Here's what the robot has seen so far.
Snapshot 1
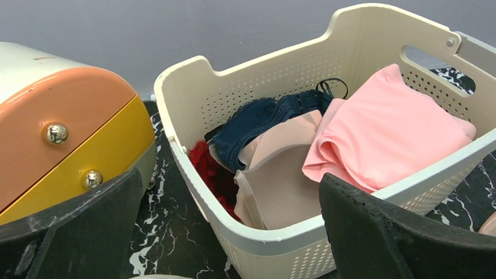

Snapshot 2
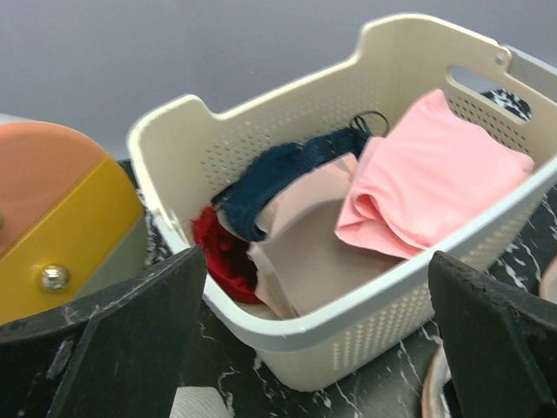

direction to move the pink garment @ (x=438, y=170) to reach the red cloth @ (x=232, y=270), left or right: left
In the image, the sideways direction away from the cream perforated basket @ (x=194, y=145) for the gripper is right.
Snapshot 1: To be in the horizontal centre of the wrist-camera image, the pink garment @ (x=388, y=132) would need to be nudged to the left.
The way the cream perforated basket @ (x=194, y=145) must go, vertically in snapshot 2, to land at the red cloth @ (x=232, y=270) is down.
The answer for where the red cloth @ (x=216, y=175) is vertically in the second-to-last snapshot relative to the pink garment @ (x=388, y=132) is down.
